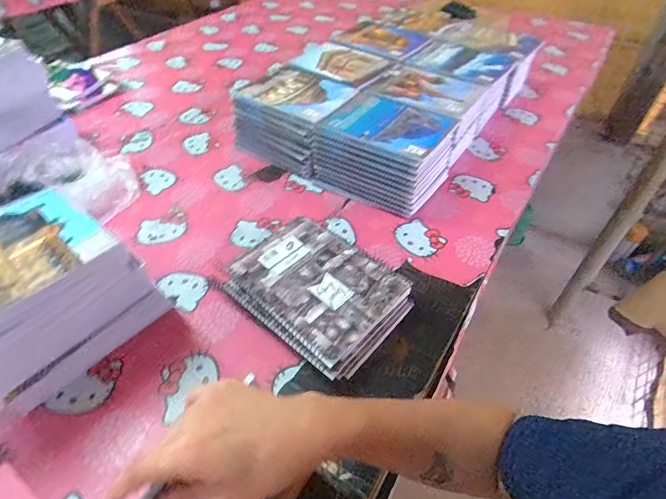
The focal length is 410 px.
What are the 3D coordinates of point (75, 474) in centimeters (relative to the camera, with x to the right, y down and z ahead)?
(-27.1, 23.7, 42.6)

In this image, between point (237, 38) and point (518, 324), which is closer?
point (237, 38)

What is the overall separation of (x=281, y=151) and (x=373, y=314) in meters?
0.410

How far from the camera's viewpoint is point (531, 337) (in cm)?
171.2

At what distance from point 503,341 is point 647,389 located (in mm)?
498

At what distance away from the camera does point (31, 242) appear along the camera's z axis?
429 mm

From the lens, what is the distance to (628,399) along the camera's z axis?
1.439 meters

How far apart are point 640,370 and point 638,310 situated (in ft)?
0.938

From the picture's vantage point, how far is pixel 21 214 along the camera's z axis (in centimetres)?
46.1

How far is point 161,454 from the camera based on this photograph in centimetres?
25.9

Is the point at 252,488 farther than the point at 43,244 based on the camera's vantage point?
No

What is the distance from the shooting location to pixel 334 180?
743mm

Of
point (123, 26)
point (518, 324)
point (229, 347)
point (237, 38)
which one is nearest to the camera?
point (229, 347)

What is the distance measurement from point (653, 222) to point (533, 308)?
72.8cm

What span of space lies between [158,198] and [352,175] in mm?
357

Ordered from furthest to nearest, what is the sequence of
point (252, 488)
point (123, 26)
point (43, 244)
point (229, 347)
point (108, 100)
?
point (123, 26) → point (108, 100) → point (229, 347) → point (43, 244) → point (252, 488)

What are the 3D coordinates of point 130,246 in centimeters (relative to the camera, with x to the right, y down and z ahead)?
(-32.7, -0.5, 65.5)

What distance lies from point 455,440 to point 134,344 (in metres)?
0.410

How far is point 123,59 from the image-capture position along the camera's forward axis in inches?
46.05

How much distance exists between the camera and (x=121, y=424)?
0.464 m

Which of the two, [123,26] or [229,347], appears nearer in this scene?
[229,347]

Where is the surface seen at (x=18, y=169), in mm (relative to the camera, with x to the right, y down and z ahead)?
(-565, -145, 729)

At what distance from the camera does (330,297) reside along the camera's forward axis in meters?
0.513
